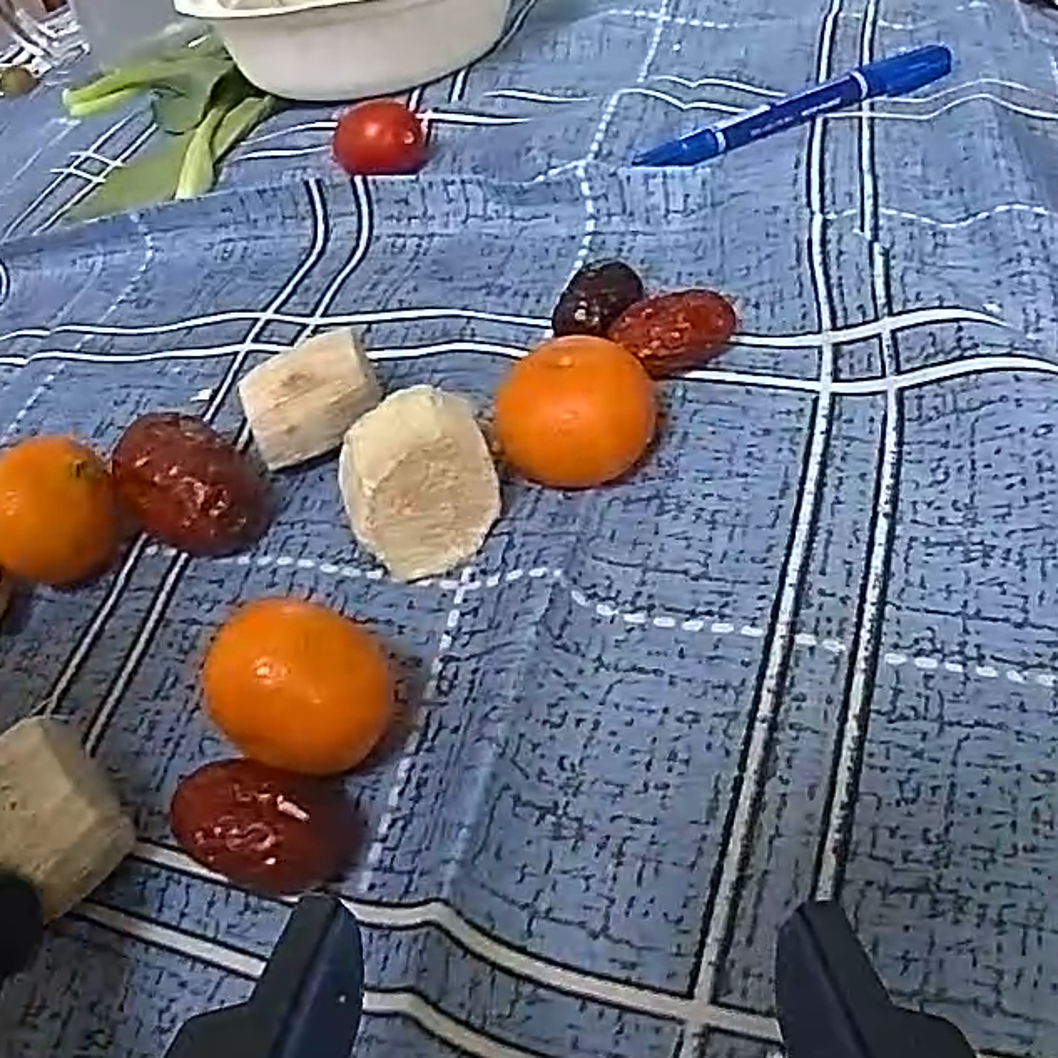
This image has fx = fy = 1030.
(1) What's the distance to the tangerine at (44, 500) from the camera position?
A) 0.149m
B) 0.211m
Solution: B
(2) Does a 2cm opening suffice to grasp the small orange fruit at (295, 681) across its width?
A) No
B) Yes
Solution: A
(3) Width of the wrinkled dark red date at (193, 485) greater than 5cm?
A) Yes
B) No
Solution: B
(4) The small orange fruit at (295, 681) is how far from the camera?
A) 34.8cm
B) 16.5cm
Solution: B
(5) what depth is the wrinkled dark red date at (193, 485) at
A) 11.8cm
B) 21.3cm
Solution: B
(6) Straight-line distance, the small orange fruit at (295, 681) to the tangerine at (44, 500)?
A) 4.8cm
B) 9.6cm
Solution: B
